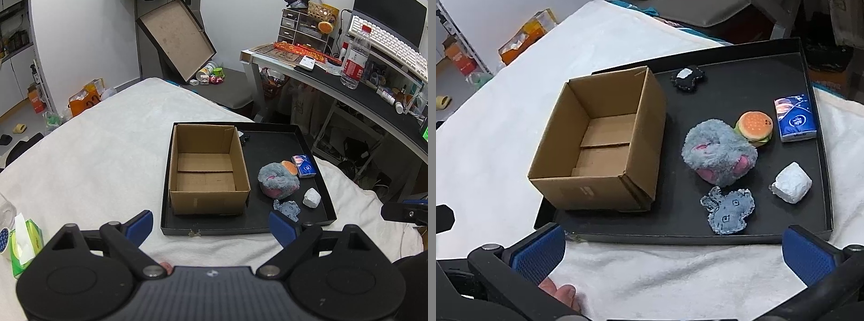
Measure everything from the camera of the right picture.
Depth-wise, which is further back, the blue tissue pack near [795, 118] or the black tray near [754, 79]?
Answer:
the black tray
How wide does the hand have to open to take the flat blue denim plush near [728, 211]?
Answer:
0.061 meters
In the actual world, the blue tissue pack near [795, 118] is how far from the black tray near [754, 79]?
Answer:
0.127 meters
